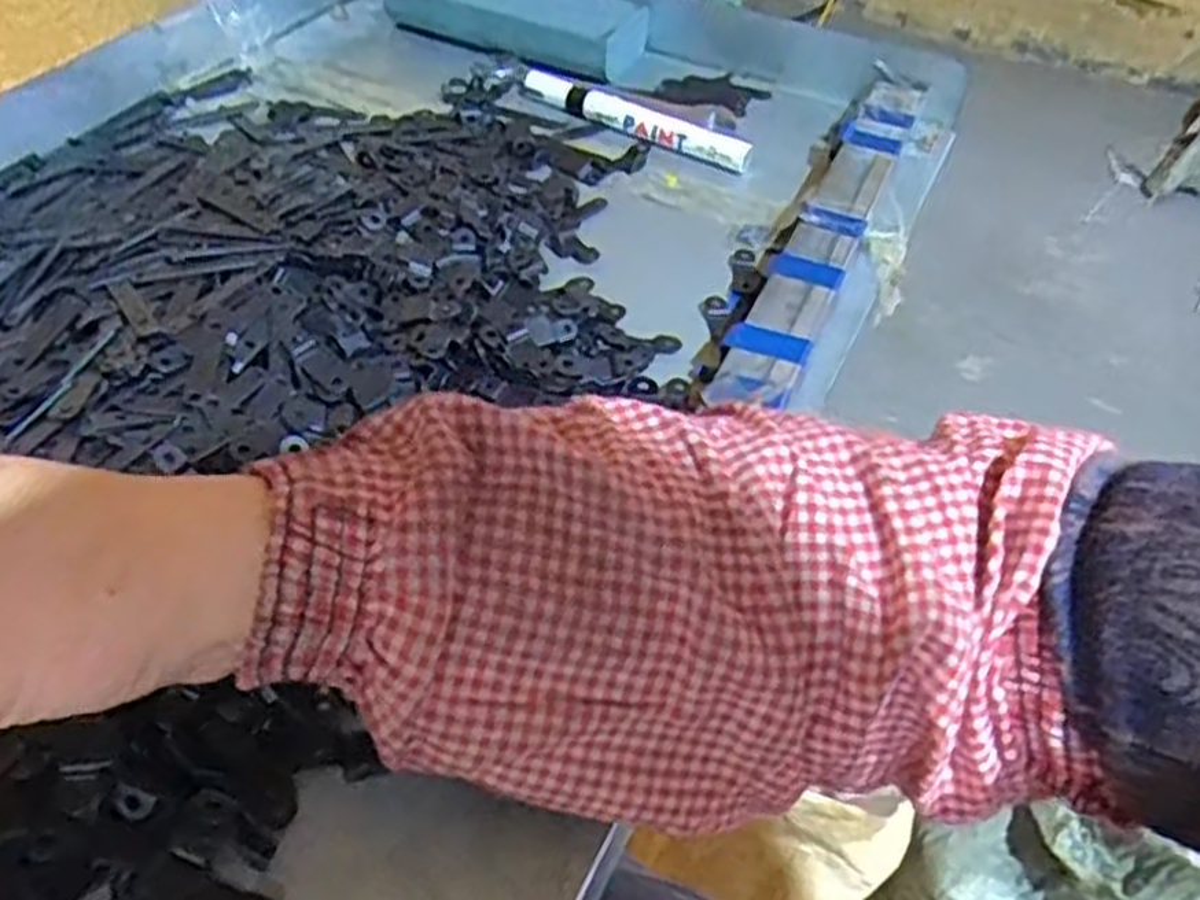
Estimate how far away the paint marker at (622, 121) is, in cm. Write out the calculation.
Edge pixels: (522, 78), (747, 160)
Physical size parallel to the image plane ≈ 13.2 cm
Size in the image = √((747 − 522)² + (160 − 78)²) = 239 px
Focal length ≈ 1030 px
Distance from the camera = focal length × physical size ÷ size in the image = 1030 × 13.2 ÷ 239 = 56.9 cm
